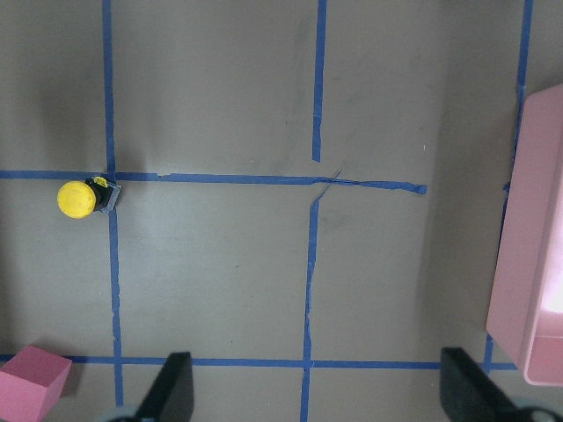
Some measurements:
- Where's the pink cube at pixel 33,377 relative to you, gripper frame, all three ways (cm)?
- Left: 29.9 cm, down: 16.2 cm, forward: 28.5 cm
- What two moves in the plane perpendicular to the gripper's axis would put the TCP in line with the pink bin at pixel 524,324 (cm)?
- Right: 24.2 cm, down: 9.0 cm
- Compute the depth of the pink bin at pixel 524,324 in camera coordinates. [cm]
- 43.2 cm
